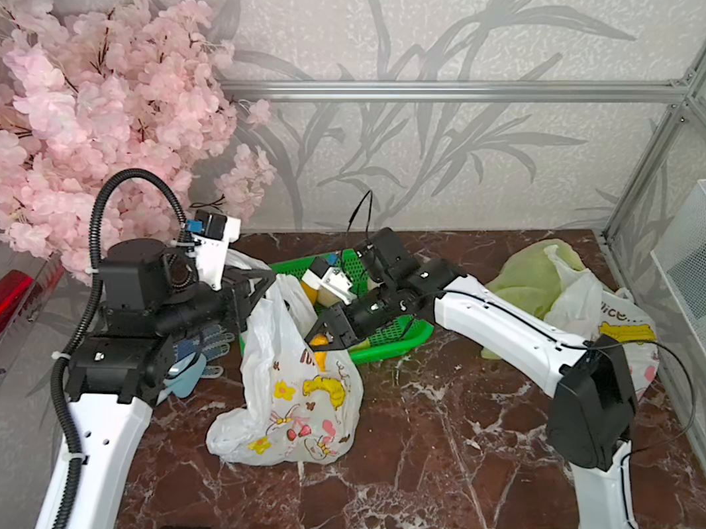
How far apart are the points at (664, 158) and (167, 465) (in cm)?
118.6
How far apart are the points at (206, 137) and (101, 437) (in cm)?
48.7
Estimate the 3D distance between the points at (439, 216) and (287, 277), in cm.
60.0
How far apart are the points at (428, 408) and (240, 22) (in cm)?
79.8
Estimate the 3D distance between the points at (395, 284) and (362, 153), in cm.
51.9
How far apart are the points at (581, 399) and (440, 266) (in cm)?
24.3
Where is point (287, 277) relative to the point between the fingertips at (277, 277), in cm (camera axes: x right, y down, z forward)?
0.2, 0.0, 7.2
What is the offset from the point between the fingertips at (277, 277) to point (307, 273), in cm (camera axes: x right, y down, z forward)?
3.2, -0.5, 8.8
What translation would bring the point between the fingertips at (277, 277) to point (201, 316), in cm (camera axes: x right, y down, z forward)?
-7.4, 4.6, -10.1
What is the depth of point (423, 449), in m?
0.886
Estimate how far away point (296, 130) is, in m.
1.055
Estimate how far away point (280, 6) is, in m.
0.864
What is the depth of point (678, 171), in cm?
103.5
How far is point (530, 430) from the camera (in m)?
0.907
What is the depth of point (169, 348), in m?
0.516
